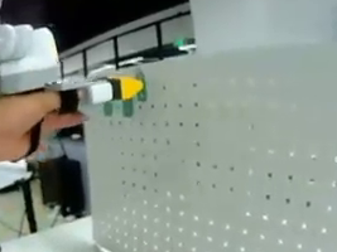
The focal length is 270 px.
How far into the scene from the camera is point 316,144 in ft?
0.824

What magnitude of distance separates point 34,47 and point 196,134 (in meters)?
0.223

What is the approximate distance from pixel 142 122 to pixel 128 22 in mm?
4312

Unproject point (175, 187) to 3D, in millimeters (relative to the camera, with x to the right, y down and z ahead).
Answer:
(12, 87, 379)

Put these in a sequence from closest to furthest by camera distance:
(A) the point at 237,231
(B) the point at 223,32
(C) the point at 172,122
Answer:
(A) the point at 237,231
(C) the point at 172,122
(B) the point at 223,32

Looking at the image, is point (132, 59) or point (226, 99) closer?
point (226, 99)

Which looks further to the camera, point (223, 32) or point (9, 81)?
point (223, 32)

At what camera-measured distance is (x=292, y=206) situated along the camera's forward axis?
0.270 metres

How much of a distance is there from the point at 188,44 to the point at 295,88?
12.780 feet

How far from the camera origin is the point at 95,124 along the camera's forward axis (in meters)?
0.492

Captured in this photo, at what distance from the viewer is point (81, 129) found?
2785mm

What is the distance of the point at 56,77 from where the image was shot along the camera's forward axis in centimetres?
26.2

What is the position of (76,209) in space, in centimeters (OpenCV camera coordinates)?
(-94.0, 87.8, 256.4)

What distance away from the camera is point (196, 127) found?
34.9cm

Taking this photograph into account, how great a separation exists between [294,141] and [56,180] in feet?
8.596

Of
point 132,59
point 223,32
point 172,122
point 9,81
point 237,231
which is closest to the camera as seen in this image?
point 9,81

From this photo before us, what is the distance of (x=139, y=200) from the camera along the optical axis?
433 millimetres

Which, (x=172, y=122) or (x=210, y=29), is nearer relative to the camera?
(x=172, y=122)

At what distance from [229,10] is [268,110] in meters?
2.766

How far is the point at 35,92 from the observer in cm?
25.1

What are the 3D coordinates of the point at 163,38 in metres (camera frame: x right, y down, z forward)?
(-0.033, -1.428, 4.222)

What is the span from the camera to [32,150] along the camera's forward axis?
27.8cm

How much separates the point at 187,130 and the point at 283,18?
2647 mm
